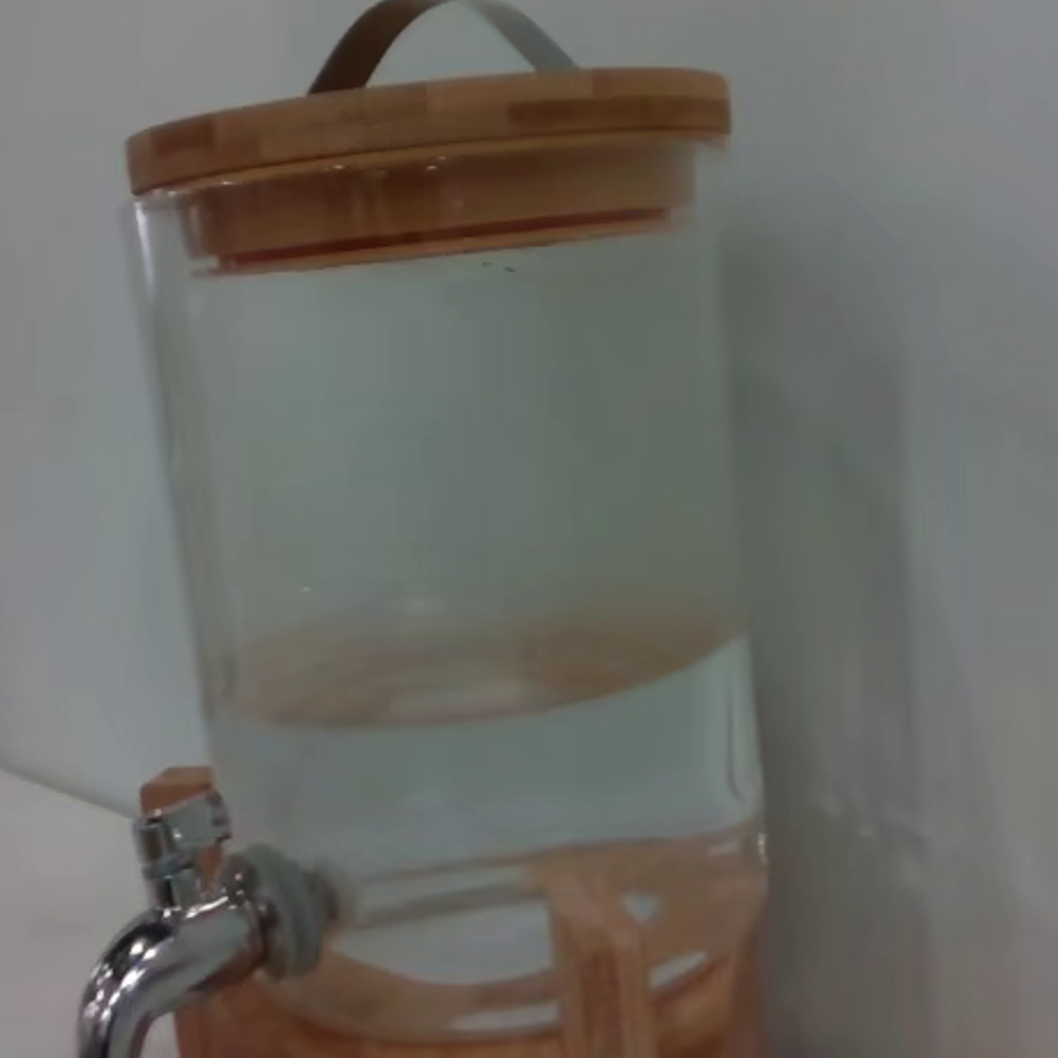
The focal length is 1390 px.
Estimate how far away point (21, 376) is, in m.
0.788
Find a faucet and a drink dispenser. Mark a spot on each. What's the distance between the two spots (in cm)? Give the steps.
Faucet: at (206, 932), depth: about 33.2 cm
Drink dispenser: at (432, 296), depth: about 31.1 cm
Difference across the image: about 15.8 cm
Depth difference = 33.2 - 31.1 = 2.1 cm
Distance = sqrt(difference across the image^2 + depth difference^2) = sqrt(15.8^2 + 2.1^2) = 15.9 cm
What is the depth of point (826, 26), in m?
0.411
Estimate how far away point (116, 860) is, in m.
0.758
